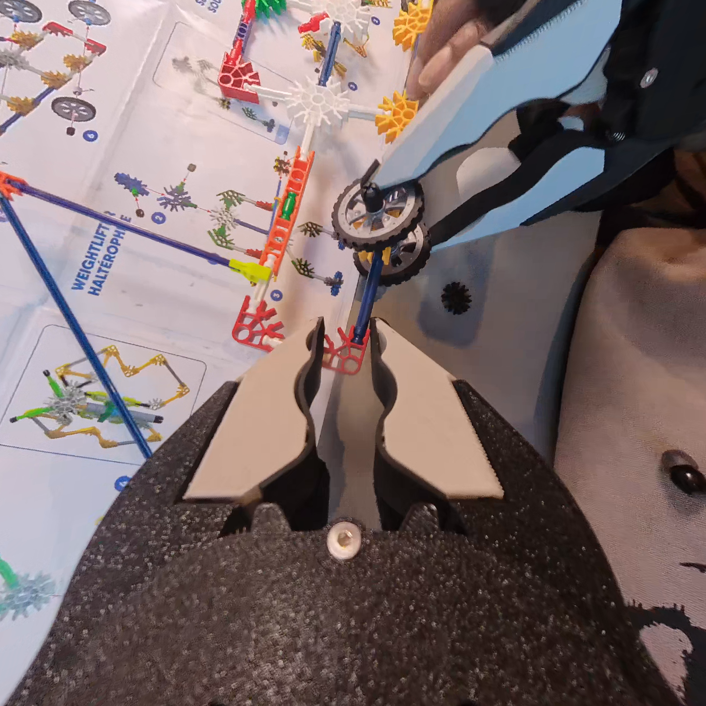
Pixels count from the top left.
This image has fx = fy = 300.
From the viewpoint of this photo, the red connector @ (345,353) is 6.0 inches away.
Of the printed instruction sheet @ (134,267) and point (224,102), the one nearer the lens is the printed instruction sheet @ (134,267).
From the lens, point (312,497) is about 6.3 inches away.
